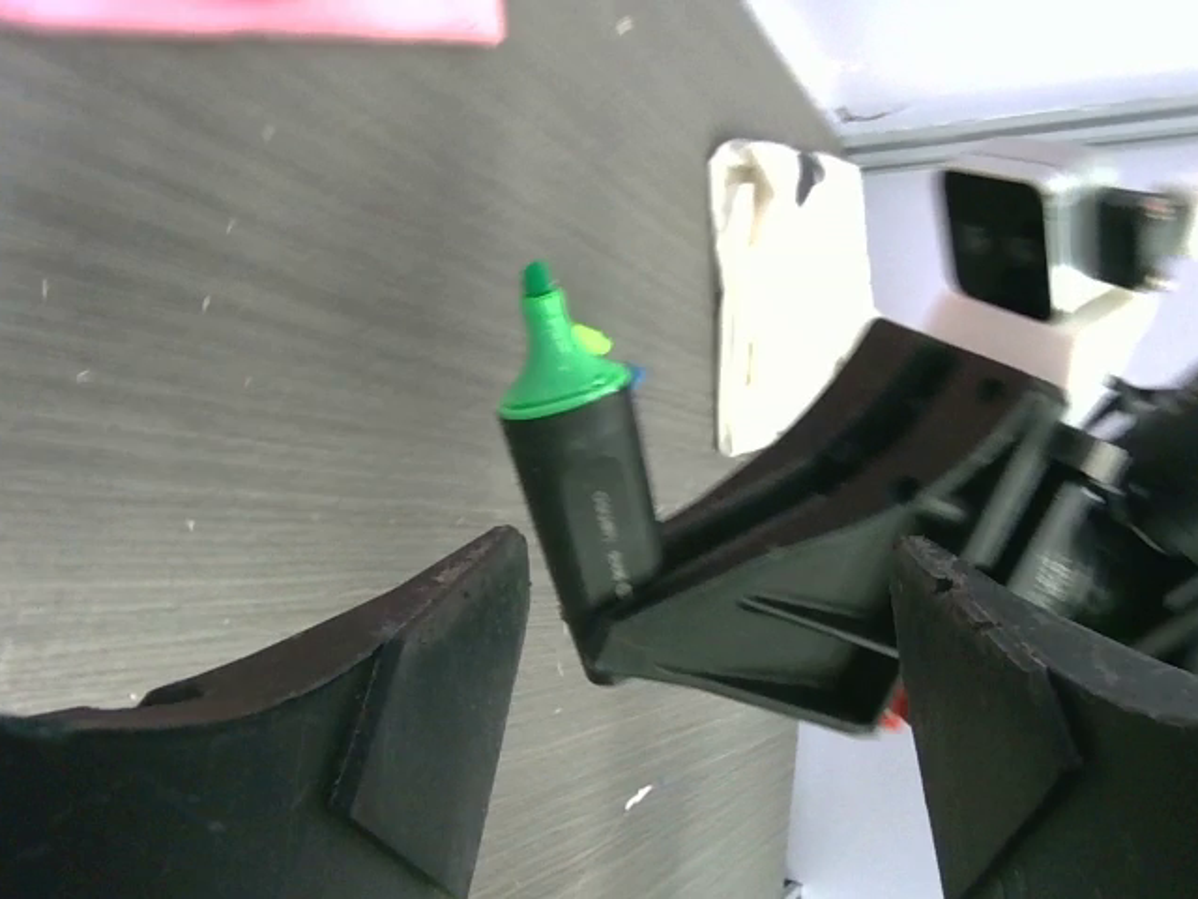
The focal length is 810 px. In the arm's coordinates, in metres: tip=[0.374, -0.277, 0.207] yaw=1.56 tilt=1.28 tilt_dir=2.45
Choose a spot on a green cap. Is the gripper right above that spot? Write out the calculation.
Green cap: at (569, 375)
Where the gripper would land: (109, 504)
Offset right in the image ≈ -0.005 m (as if seen from straight overhead; perspective puts the point's pixel right of the landing spot)
Offset up in the image ≈ 0.033 m
Image right, in the arm's axes = (cos(yaw), sin(yaw)) = (cos(1.56), sin(1.56)) = (0.011, 1.000)
Image up, in the arm's axes = (-sin(yaw), cos(yaw)) = (-1.000, 0.011)
Move = offset right × image right + offset up × image up = -0.005 × (0.011, 1.000) + 0.033 × (-1.000, 0.011) = (-0.033, -0.005) m
New position = tip + move = (0.374, -0.277) + (-0.033, -0.005) = (0.341, -0.282) m
Length of the move = √((-0.033)² + (-0.005)²) = 0.033 m
Lined up (within 0.02 m)? 0.033 ≥ 0.02, so no
